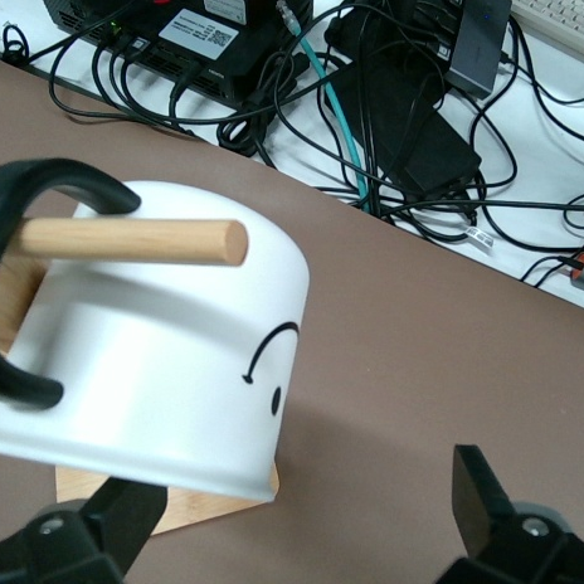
**What up/down adjustment of the end effector, in its own frame, centers it on the cup at 147,346? Report lengths in cm. Reply in plain English.**
5.0 centimetres up relative to the gripper axis.

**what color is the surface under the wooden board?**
brown

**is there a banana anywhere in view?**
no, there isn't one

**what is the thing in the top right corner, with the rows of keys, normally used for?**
it's a keyboard, used for typing on a computer.

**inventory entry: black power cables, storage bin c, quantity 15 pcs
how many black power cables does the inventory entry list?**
the entry lists 15 pcs of black power cables.

**what sideways move puts the gripper in line with the cup at 147,346? Report lengths in cm. Reply in plain English.**
Probably 4.0 centimetres to the left.

